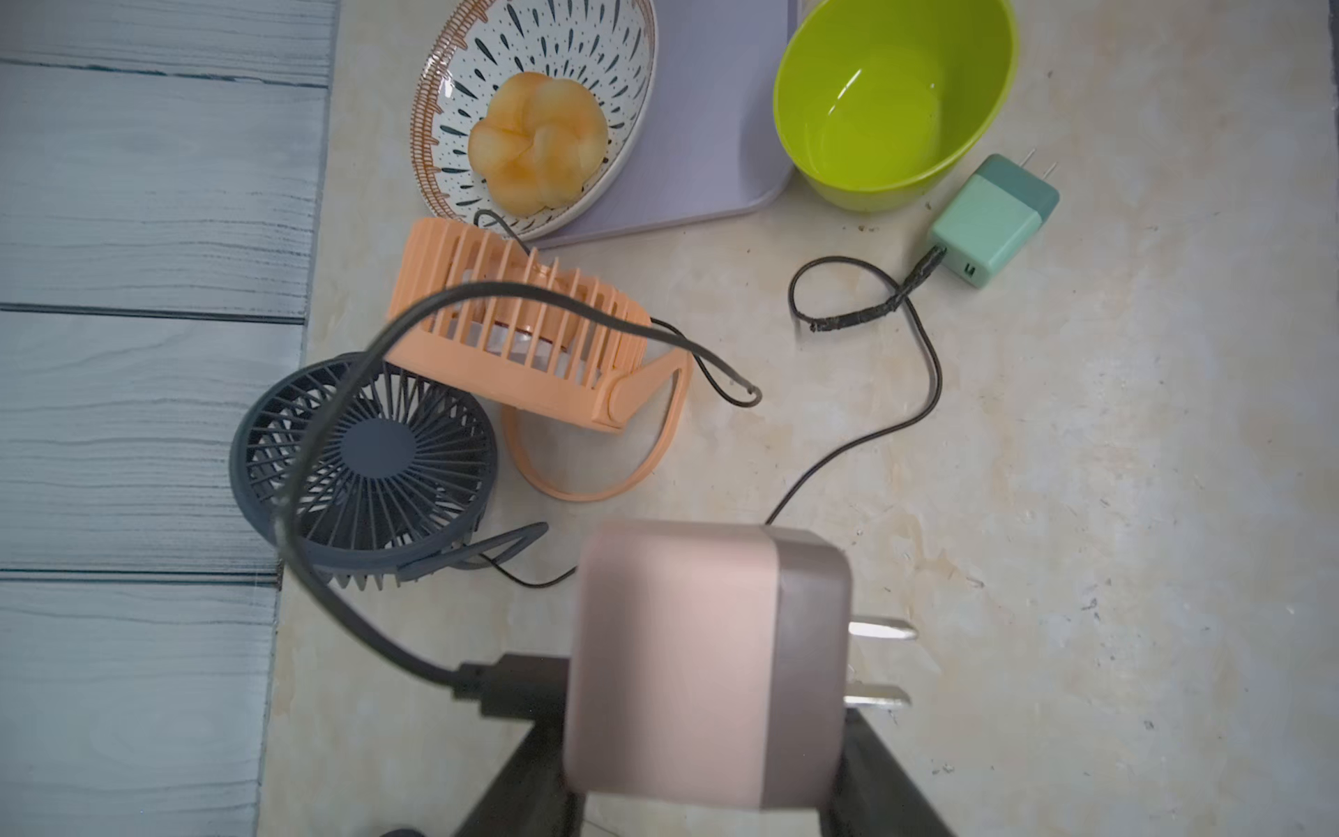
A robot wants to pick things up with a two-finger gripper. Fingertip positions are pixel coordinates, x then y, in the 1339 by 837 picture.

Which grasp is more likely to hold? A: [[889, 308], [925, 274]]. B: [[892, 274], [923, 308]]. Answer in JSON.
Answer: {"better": "B", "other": "too_narrow"}

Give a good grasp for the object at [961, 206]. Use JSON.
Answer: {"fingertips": [[899, 252], [937, 303]]}

